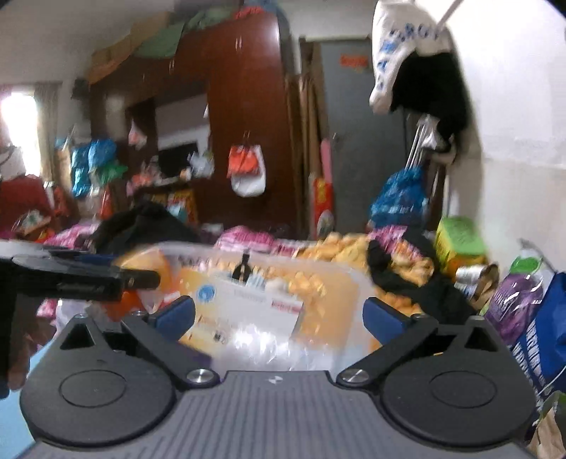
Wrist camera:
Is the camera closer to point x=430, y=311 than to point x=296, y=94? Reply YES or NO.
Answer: YES
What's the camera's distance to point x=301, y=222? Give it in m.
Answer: Approximately 2.54 m.
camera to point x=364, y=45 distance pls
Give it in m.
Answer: Roughly 2.00 m from the viewpoint.
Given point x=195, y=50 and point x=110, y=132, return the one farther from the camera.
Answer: I think point x=110, y=132.
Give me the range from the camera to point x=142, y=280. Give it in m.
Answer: Its depth is about 0.20 m.
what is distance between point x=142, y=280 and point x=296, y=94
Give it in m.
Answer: roughly 2.61 m
